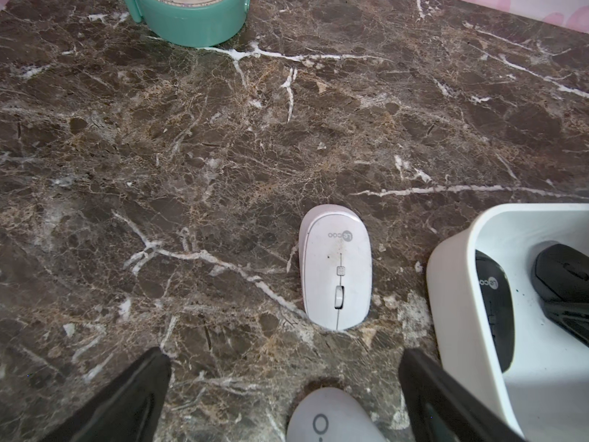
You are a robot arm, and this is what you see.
Distance from the end of the fingers to the white mouse, please. (Unit: centimetres) Number only.
Answer: 10.6
